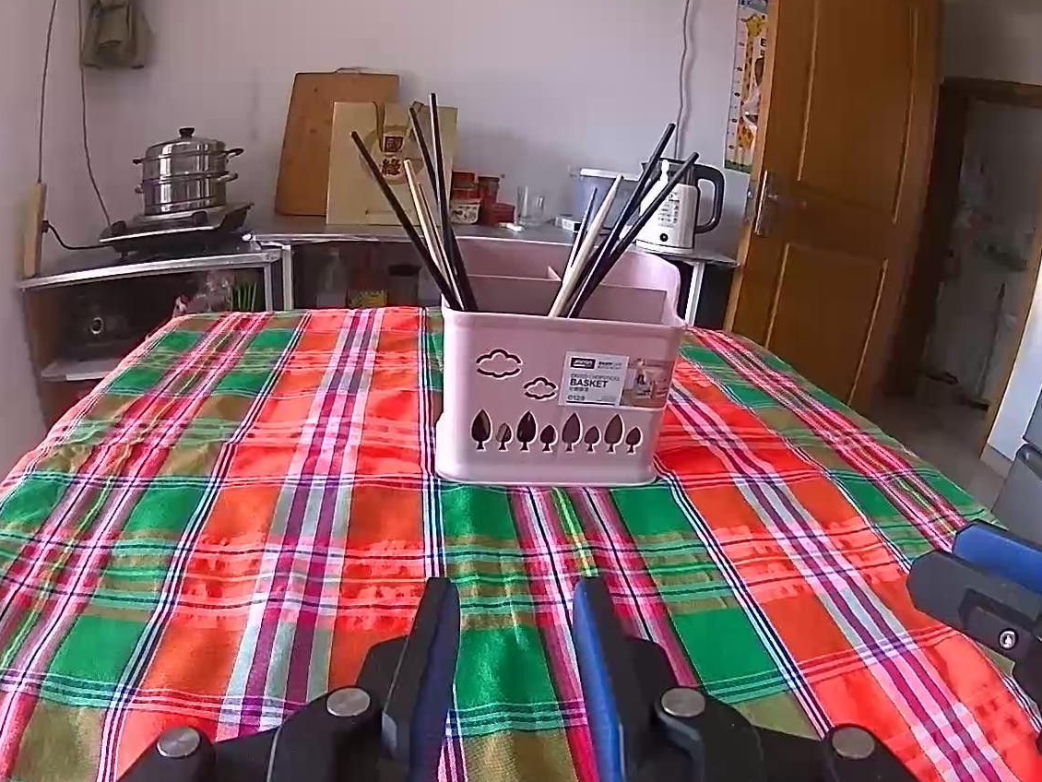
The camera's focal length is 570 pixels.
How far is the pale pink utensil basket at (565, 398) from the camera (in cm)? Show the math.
True size ≈ 13.7 cm
Opposite edges: (443, 359), (671, 371)
Apparent size = √((671 - 443)² + (371 - 359)²) = 228 px
Distance from the camera = focal length × true size / apparent size = 570 × 13.7 / 228 = 34.2 cm
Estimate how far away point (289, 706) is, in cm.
19.3
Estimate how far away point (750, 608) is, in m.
0.271
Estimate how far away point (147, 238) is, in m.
1.033
